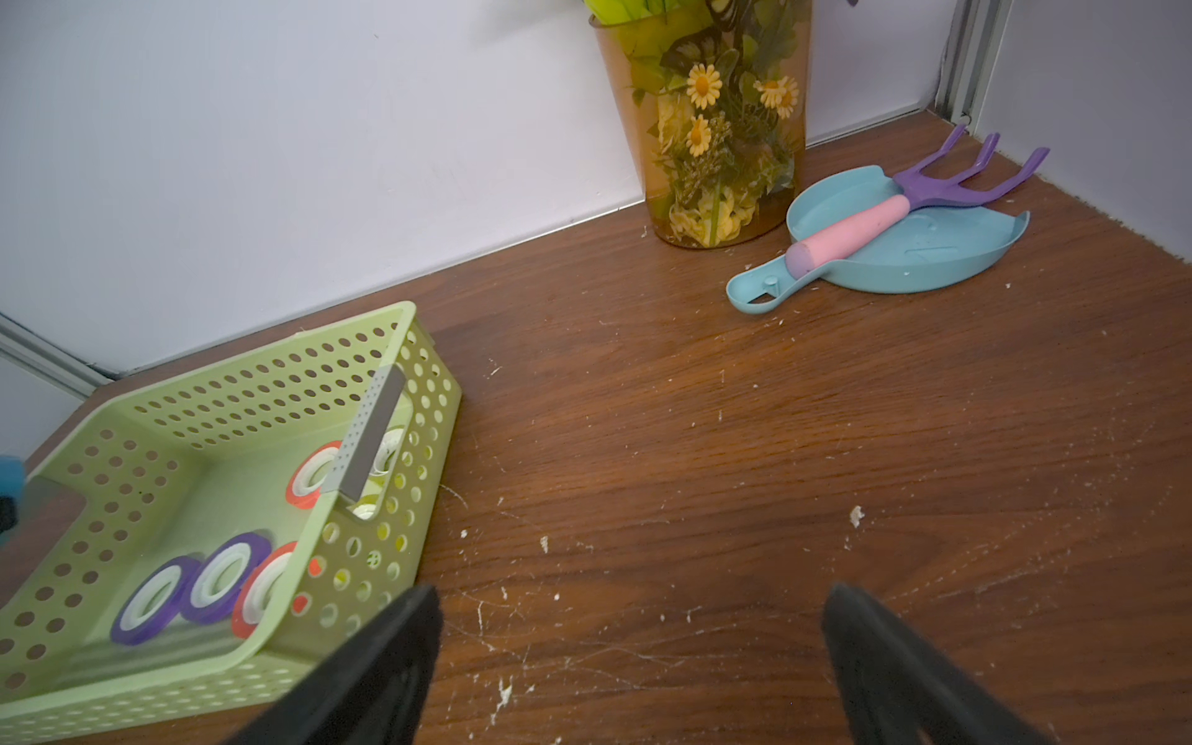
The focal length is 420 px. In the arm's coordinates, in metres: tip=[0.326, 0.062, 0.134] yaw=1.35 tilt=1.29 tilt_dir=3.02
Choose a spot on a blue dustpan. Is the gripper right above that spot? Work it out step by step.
Blue dustpan: pixel (941, 244)
Going straight down, the gripper lands at: (720, 719)
Error right in the image ≈ 0.199 m
Error up in the image ≈ 0.246 m
Image right, in the arm's axes = (cos(yaw), sin(yaw)) = (cos(1.35), sin(1.35)) = (0.219, 0.976)
Image up, in the arm's axes = (-sin(yaw), cos(yaw)) = (-0.976, 0.219)
Move = error right * image right + error up * image up = 0.199 * (0.219, 0.976) + 0.246 * (-0.976, 0.219) = (-0.197, 0.248) m
New position = tip + move = (0.326, 0.062) + (-0.197, 0.248) = (0.129, 0.310) m
Distance to move = sqrt((-0.197)^2 + 0.248^2) = 0.317 m
Lined up (within 0.02 m)? 0.317 >= 0.02, so no
